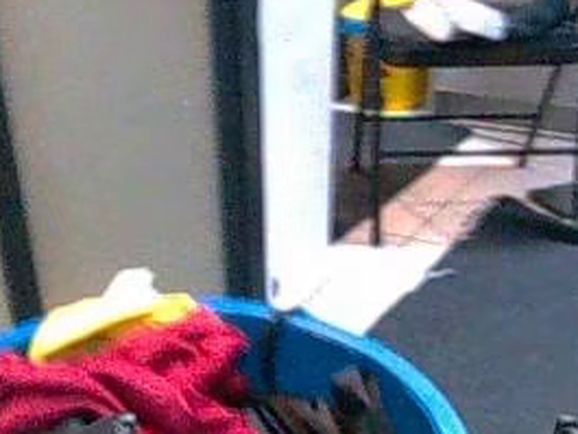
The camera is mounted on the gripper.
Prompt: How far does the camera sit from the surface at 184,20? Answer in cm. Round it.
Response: 110 centimeters

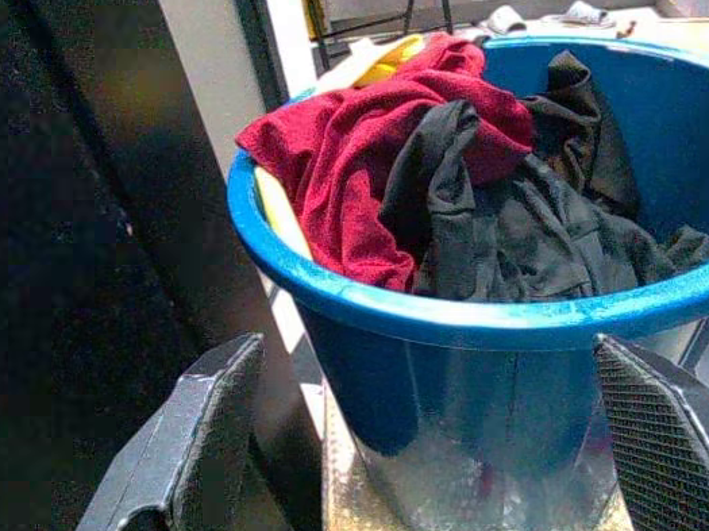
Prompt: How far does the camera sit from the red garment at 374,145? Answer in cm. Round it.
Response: 31 centimeters

